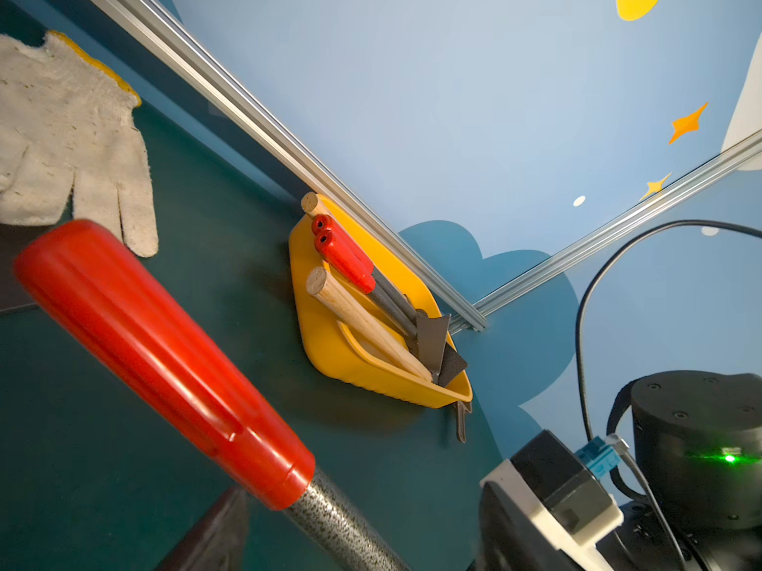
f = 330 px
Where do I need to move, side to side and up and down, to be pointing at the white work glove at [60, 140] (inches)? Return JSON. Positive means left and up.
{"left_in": 8.8, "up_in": 3.1}

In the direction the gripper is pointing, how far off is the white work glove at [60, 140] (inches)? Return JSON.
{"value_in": 8.1}

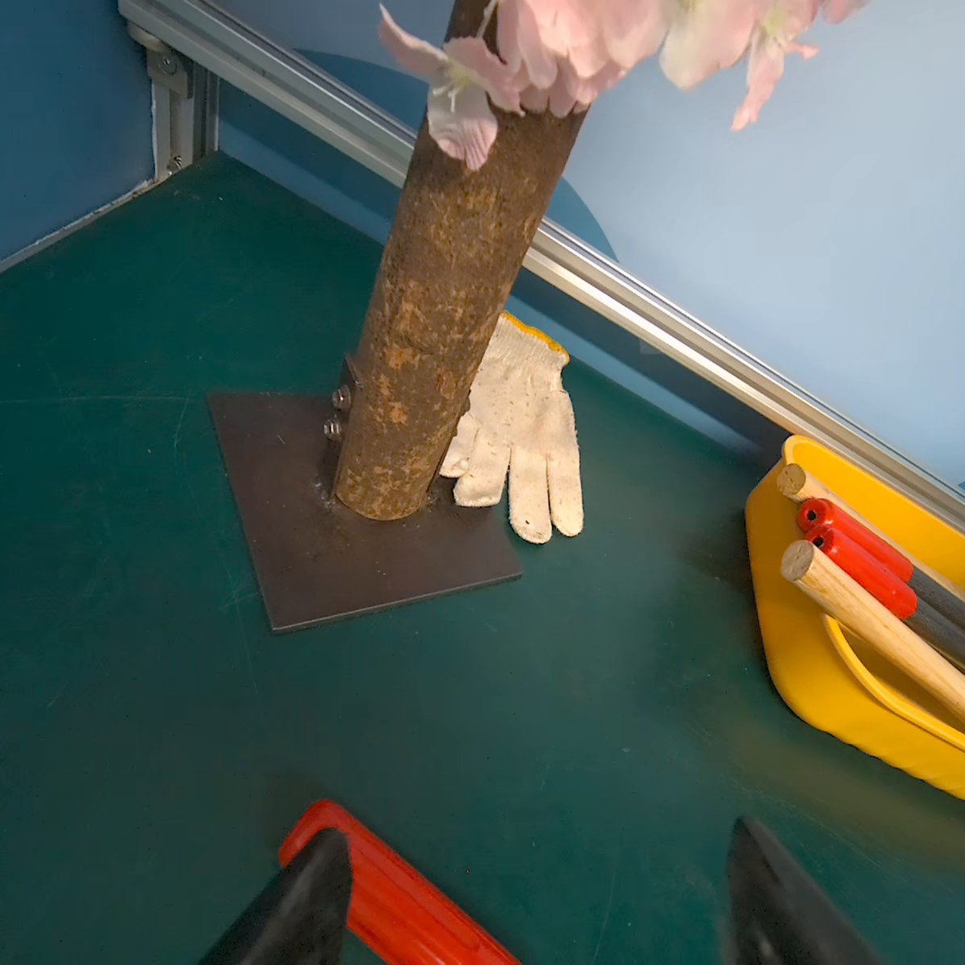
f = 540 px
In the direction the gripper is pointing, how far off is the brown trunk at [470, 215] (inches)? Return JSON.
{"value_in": 5.9}

